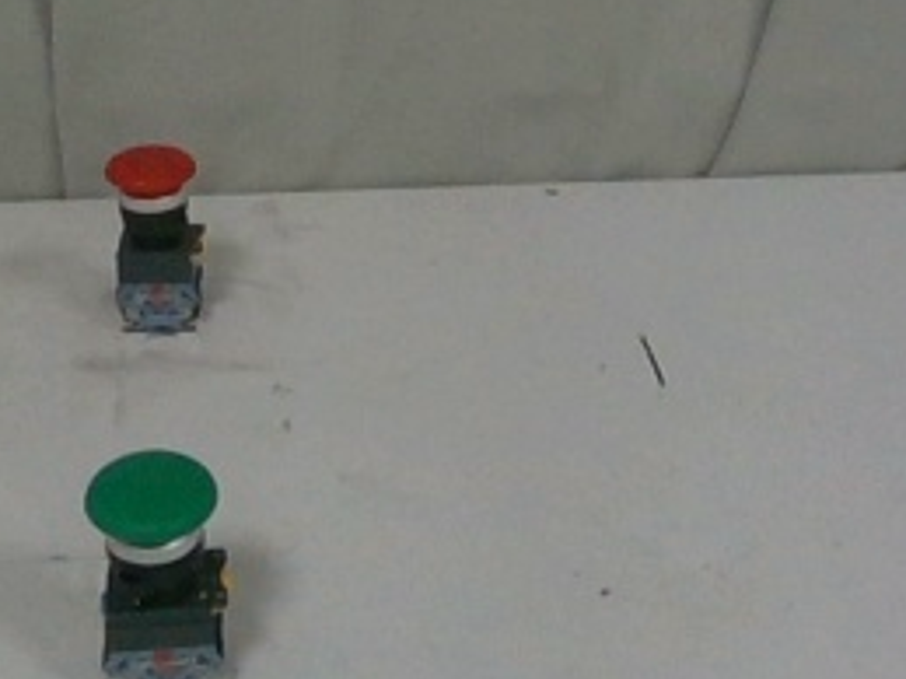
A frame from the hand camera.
In photo terms, if a rope tied to the green button at pixel (x=152, y=495) is pulled leftwards, does the green button at pixel (x=152, y=495) move away from the centre or toward the centre?
1. toward the centre
2. away from the centre
2
If the camera pans right, will the green button at pixel (x=152, y=495) drift toward the middle of the frame?
1. no
2. yes
1
